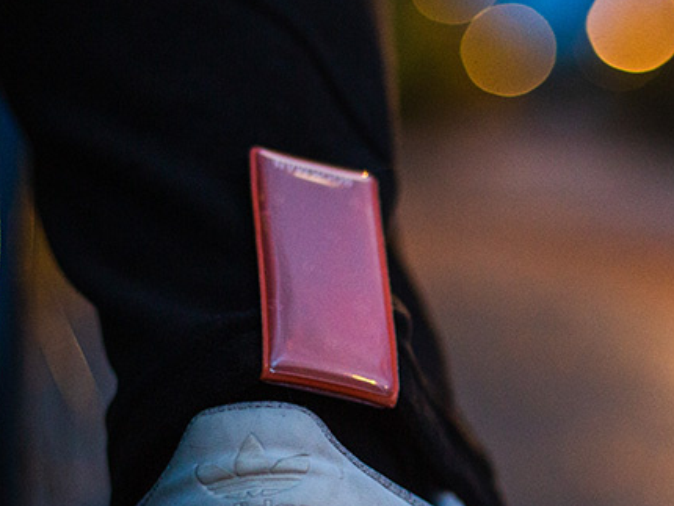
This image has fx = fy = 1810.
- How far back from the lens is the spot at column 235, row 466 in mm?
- Roughly 411 millimeters.
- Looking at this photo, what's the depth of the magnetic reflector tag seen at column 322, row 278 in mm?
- It's roughly 431 millimeters from the lens.
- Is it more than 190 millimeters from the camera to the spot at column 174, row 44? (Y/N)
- Y
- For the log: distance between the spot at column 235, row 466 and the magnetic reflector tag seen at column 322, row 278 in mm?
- Straight line: 52 millimeters.
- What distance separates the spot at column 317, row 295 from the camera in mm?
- Roughly 427 millimeters from the viewpoint.
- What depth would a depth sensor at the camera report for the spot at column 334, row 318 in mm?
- Somewhere near 427 millimeters.
